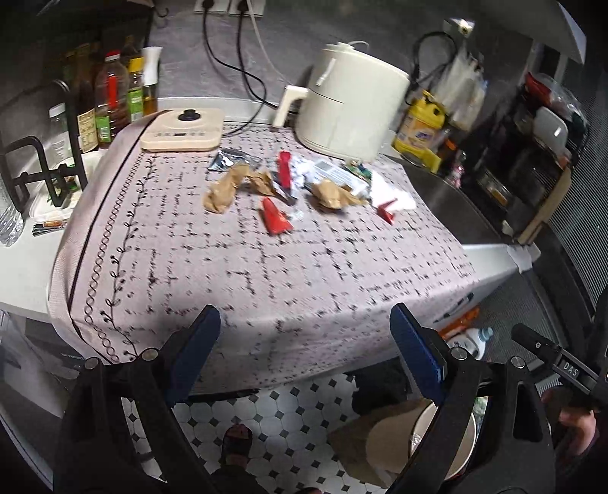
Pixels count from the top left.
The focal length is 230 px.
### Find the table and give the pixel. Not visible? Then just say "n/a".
x=266, y=273

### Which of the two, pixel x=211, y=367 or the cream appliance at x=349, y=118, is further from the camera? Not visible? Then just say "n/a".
the cream appliance at x=349, y=118

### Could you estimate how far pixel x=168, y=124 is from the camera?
roughly 40 centimetres

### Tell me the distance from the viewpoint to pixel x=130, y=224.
roughly 24 centimetres

